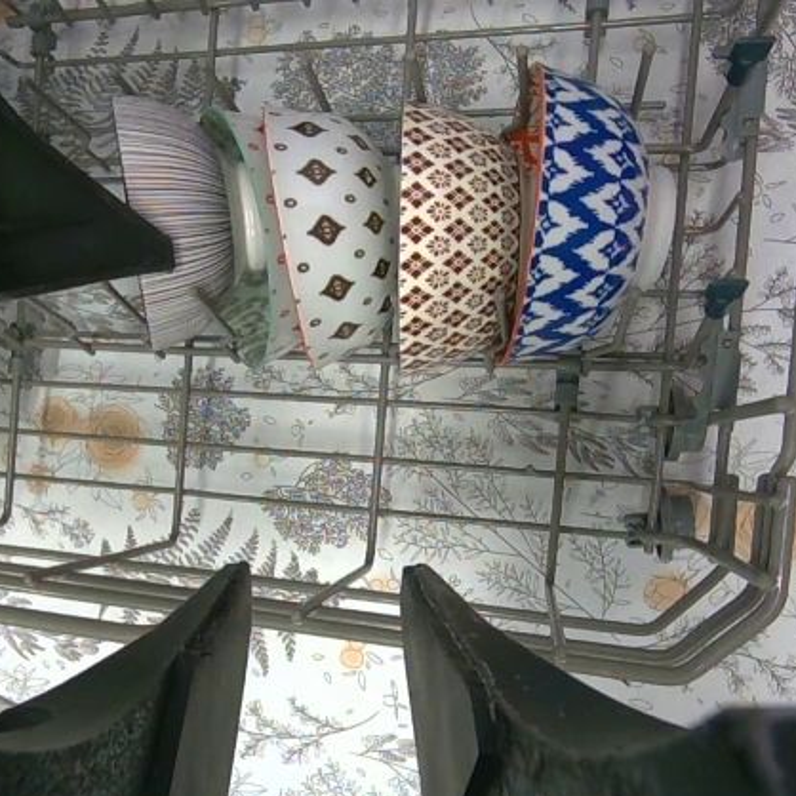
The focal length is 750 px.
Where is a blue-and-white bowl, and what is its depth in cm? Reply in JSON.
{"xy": [595, 157], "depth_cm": 25.2}
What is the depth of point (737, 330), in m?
0.303
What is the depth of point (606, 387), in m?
0.382
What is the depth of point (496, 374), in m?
0.396
